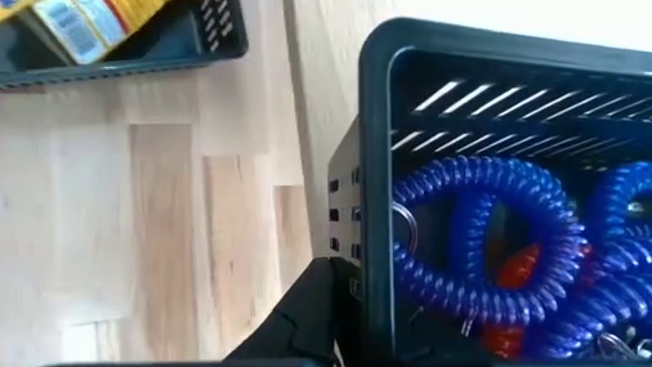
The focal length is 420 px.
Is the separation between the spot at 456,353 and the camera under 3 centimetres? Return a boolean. False
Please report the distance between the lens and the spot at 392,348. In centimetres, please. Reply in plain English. Somewhere near 6.4 centimetres.
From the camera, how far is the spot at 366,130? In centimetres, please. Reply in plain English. It's roughly 7.2 centimetres from the lens.
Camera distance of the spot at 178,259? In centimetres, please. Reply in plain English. Looks like 25.8 centimetres.
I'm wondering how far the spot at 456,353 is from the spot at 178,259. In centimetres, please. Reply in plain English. Roughly 22.9 centimetres in a straight line.
